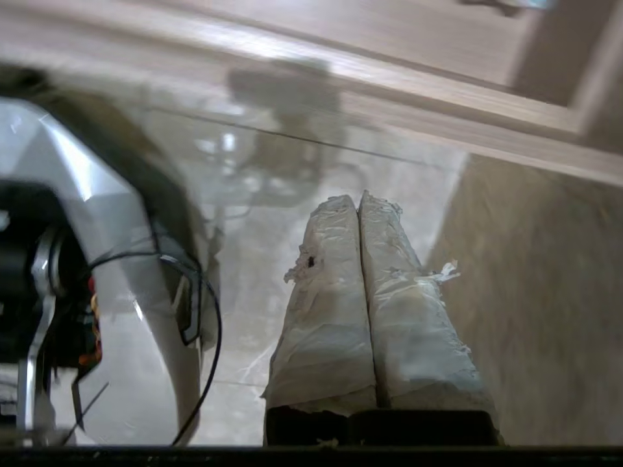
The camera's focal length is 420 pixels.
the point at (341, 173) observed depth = 0.764 m
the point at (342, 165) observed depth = 0.759 m
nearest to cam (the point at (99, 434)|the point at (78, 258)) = the point at (78, 258)
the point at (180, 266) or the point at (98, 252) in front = the point at (98, 252)
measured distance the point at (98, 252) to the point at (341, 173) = 0.421 m
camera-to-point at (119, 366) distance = 0.629 m
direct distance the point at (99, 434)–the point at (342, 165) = 0.608 m
